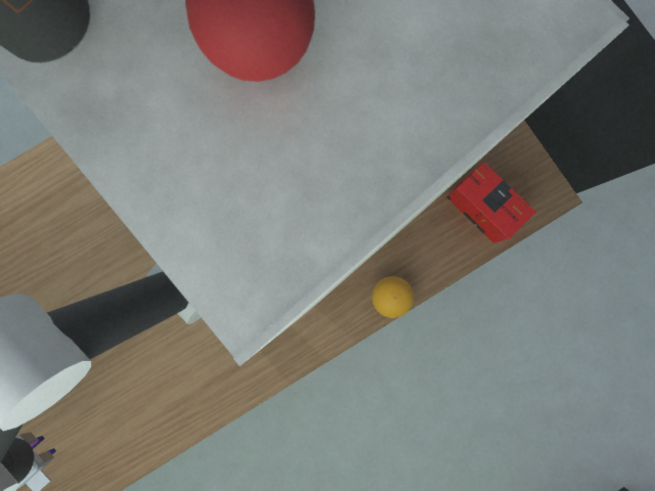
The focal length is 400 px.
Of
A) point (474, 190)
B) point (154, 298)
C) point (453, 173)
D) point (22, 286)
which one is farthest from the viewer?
point (22, 286)

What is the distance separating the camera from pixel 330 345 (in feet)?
2.484

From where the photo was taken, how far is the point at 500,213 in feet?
2.285

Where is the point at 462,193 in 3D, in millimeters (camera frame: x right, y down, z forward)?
(234, -90, 704)

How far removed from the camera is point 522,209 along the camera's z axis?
696 millimetres

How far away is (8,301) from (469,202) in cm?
64.5

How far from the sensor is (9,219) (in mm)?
802

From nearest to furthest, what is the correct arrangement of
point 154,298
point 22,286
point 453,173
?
1. point 453,173
2. point 154,298
3. point 22,286

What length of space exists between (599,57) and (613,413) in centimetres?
146.5

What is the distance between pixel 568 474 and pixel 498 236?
1.413 m

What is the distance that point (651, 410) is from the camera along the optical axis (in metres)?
1.600

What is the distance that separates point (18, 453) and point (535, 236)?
174.2 centimetres

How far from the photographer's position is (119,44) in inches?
9.00

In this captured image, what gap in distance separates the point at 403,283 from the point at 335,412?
112.0cm

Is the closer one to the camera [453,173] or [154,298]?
[453,173]

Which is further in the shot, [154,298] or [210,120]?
[154,298]

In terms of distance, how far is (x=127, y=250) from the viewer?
31.01 inches

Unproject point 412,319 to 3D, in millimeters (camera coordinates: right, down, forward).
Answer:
(352, 305, 1665)

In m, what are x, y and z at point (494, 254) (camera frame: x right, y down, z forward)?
(0.315, 0.016, 0.763)

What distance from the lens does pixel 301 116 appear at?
0.221 metres

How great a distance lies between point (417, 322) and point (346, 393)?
0.407 meters

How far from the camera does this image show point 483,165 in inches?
27.78

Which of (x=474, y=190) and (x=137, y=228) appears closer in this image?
(x=137, y=228)
